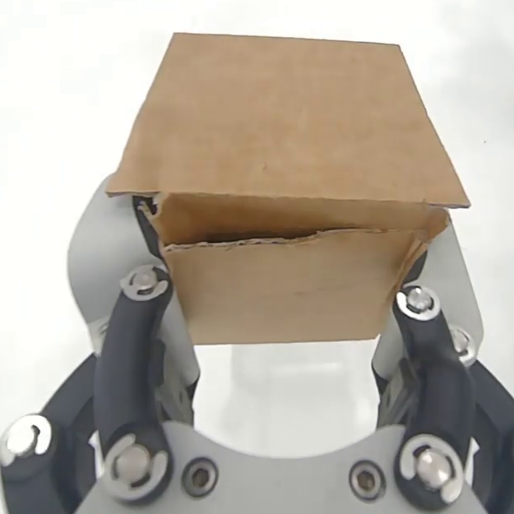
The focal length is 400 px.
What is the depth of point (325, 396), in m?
0.250
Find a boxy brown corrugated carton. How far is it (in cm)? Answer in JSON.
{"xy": [298, 170], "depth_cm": 9.3}
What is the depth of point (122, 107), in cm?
34.3
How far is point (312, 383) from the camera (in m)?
0.253
